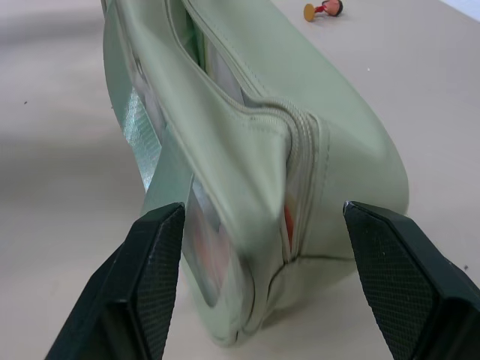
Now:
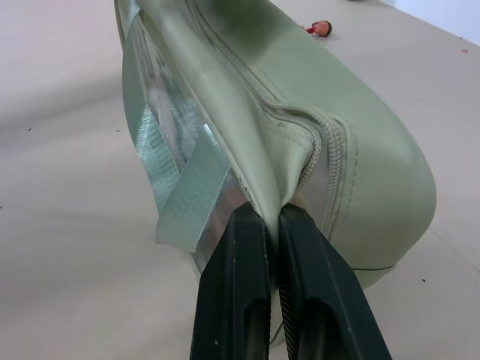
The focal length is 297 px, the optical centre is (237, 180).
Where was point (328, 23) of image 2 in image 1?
[340, 2]
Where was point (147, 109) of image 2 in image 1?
[134, 92]
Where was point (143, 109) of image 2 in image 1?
[130, 93]
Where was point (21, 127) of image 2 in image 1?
[16, 101]
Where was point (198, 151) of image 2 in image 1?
[172, 148]
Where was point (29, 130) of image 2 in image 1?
[25, 104]
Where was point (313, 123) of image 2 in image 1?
moved
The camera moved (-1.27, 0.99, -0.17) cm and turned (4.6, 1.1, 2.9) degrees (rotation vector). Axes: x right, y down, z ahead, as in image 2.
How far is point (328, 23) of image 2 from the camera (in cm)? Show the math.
Match in image 1: (340, 2)
Lens distortion: small
Corrected for the turn = (340, 2) rotated by (-4.6, -1.1, -2.9) degrees = (321, 29)
Disparity in x = 321 - 328 = -7 px, too small to triangulate
Depth by eye ~ 48.3 cm
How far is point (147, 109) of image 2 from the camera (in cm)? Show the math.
Match in image 1: (134, 92)
Lens distortion: small
Corrected for the turn = (134, 92) rotated by (-4.6, -1.1, -2.9) degrees = (126, 122)
Disparity in x = 126 - 147 = -21 px
Pixels from centre = 126 - 237 = -111 px
Depth = (focal length * move right - pixels from centre * move ahead) / disparity = (297 * (-1.27) - (-111) * (-0.17)) / (-21) = (-377.19 - 18.87) / (-21) = -396.06 / (-21) = 18.9 cm
